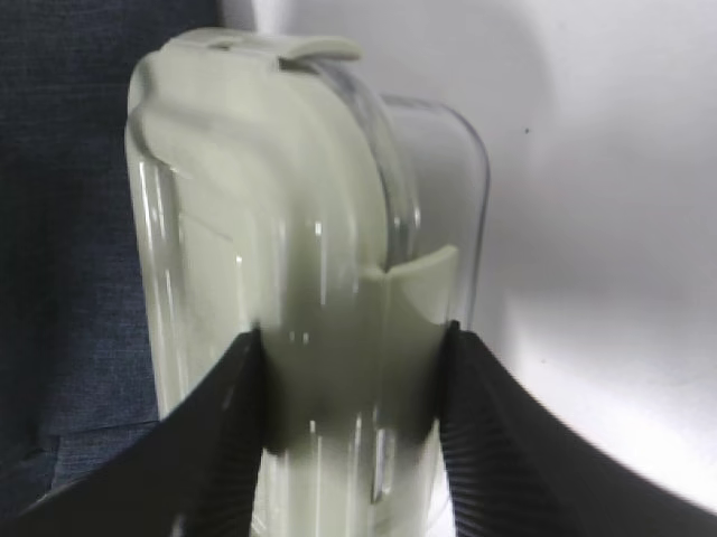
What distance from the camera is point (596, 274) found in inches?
4.94

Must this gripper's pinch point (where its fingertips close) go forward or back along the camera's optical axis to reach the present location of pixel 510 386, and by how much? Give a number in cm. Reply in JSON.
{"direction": "back", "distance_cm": 3.0}

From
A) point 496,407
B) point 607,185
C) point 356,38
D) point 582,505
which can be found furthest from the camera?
point 356,38

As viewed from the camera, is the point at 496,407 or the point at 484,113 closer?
the point at 496,407

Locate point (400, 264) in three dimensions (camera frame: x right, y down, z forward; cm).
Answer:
(0.7, 0.3, 9.6)

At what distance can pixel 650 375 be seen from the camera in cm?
12.2

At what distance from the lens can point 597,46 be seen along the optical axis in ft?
0.372

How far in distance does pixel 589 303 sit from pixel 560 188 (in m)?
0.028

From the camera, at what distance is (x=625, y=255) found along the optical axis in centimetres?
11.9

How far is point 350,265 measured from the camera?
92 millimetres

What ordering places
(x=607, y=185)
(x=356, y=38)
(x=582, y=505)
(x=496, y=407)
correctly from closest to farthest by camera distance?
(x=582, y=505)
(x=496, y=407)
(x=607, y=185)
(x=356, y=38)

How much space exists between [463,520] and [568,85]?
9.0cm

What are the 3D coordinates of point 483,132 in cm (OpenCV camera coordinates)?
(3.1, -2.9, 13.9)

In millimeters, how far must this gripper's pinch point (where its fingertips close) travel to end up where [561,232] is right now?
57

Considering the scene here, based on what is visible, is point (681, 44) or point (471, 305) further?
point (471, 305)

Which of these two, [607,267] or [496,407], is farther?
[607,267]

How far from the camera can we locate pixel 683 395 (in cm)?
11.8

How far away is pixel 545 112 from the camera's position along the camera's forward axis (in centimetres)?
12.5

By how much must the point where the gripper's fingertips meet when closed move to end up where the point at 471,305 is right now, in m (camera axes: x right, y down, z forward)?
(0.032, -0.009, 0.035)

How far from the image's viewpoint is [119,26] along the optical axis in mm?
183

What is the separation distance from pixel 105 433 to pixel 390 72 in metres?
0.181

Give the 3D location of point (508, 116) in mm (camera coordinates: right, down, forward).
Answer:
(35, -31, 132)

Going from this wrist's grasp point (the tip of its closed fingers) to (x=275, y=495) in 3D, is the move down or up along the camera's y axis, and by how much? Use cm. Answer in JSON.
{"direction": "down", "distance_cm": 2.6}

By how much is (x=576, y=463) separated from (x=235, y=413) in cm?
4.9

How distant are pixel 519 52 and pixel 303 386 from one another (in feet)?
0.287

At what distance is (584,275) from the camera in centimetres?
12.8

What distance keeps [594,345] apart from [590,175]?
0.040 meters
